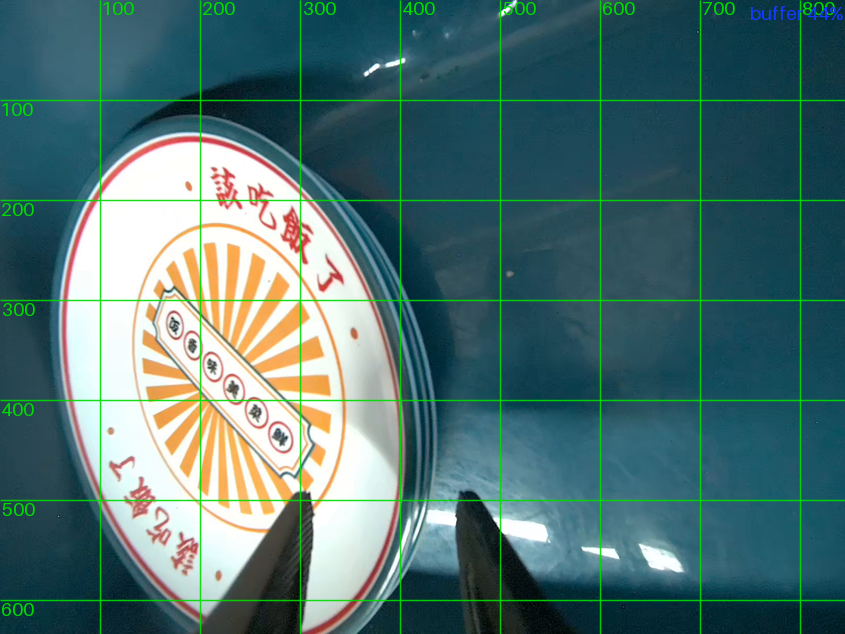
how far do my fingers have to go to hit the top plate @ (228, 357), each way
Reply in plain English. Reaching the top plate @ (228, 357) means the fingers travel 57 mm left, 11 mm up and 51 mm forward.
